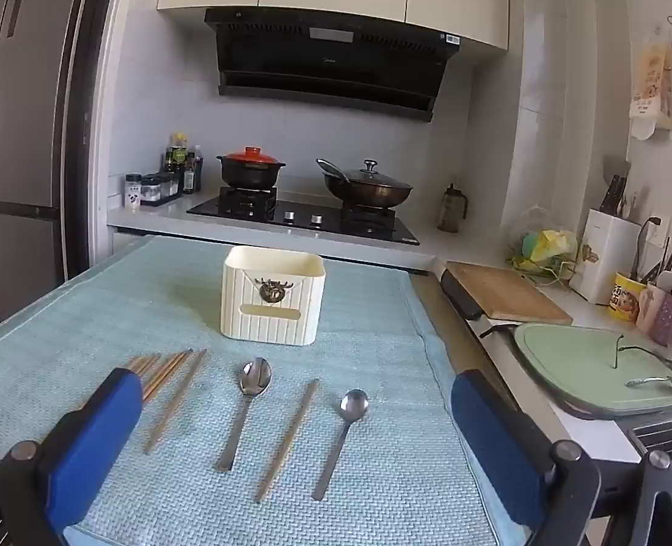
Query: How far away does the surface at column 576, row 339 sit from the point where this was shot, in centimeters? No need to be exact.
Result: Approximately 60 centimeters.
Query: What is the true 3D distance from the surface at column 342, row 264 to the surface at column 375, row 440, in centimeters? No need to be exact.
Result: Approximately 66 centimeters.
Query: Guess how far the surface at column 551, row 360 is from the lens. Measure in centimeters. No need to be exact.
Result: Approximately 52 centimeters.
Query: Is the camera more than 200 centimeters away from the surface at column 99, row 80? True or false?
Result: False.
